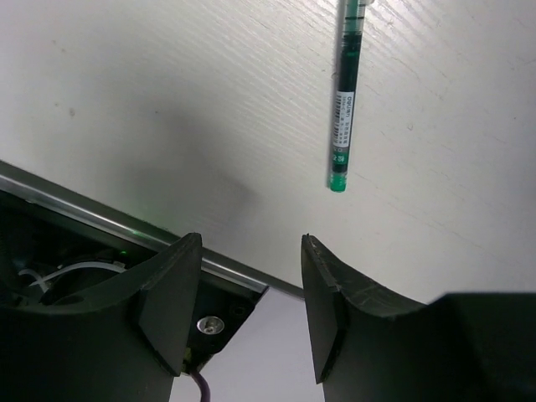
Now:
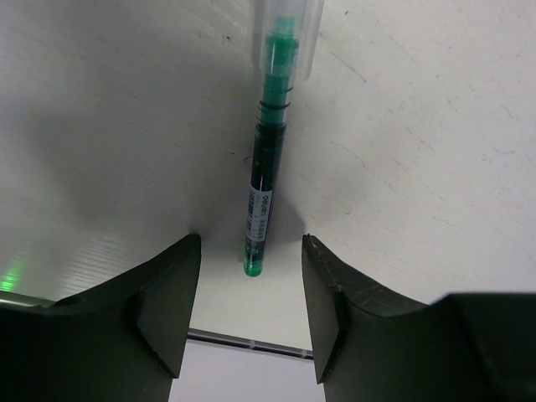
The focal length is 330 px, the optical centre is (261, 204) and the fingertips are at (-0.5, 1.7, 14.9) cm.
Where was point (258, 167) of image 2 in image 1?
[343, 72]
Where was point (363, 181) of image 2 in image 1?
[419, 94]
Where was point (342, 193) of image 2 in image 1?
[404, 107]
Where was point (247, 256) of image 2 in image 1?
[334, 167]
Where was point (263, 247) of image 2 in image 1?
[347, 155]
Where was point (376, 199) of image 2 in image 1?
[431, 113]
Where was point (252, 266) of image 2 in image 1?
[338, 180]
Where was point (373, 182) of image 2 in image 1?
[427, 95]
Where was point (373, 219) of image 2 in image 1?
[432, 135]
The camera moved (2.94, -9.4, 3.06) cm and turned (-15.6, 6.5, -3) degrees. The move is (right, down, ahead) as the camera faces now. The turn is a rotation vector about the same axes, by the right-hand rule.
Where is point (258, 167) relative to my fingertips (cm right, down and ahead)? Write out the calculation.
Same point in image 1: (343, 72)
Lens distortion: small
Corrected for the turn = (343, 72) rotated by (15.6, -6.5, 3) degrees = (324, -39)
Parallax in y = -39 - 167 = -206 px
Pixels from centre = -39 - 204 = -243 px
Depth = (focal length * move down - pixels from centre * move ahead) / parallax = (330 * (-9.4) - (-243) * 3.06) / (-206) = (-3102 - (-743.58)) / (-206) = -2358.42 / (-206) = 11.4 cm
Right of the camera = (x - centre x) * depth / focal length = (258 - 261) * 11.4 / 330 = -0.1 cm
Down from the camera = (y - centre y) * depth / focal length = (167 - 204) * 11.4 / 330 = -1.3 cm
From the fingertips = (right, down, depth) - fingertips = (-0.1, -1.3, 11.4) - (-0.5, 1.7, 14.9) = (0.4, -3.0, -3.5) cm
Would the fingertips close on that exact spot? no
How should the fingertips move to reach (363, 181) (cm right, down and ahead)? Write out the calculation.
Same point in image 1: (419, 94)
Lens distortion: small
Corrected for the turn = (419, 94) rotated by (15.6, -6.5, 3) degrees = (401, -1)
Parallax in y = -1 - 181 = -182 px
Pixels from centre = -1 - 204 = -205 px
Depth = (focal length * move down - pixels from centre * move ahead) / parallax = (330 * (-9.4) - (-205) * 3.06) / (-182) = (-3102 - (-627.3)) / (-182) = -2474.7 / (-182) = 13.6 cm
Right of the camera = (x - centre x) * depth / focal length = (363 - 261) * 13.6 / 330 = 4.2 cm
Down from the camera = (y - centre y) * depth / focal length = (181 - 204) * 13.6 / 330 = -0.9 cm
From the fingertips = (right, down, depth) - fingertips = (4.2, -0.9, 13.6) - (-0.5, 1.7, 14.9) = (4.7, -2.6, -1.3) cm
Would the fingertips close on that exact spot? no
